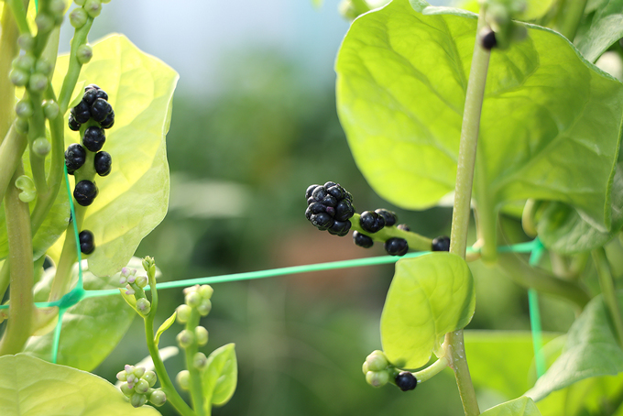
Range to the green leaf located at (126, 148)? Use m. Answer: Close to 0.267 m.
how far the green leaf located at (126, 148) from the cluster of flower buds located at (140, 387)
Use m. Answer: Just about 0.092 m.
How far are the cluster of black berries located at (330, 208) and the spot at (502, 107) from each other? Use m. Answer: roughly 0.093 m
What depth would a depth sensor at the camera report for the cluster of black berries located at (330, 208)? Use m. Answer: Somewhere near 0.244 m.
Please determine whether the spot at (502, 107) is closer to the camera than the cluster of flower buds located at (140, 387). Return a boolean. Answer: false
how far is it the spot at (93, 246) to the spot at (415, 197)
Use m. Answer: 0.166 m or so.
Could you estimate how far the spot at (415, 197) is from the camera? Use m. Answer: Approximately 0.353 m.
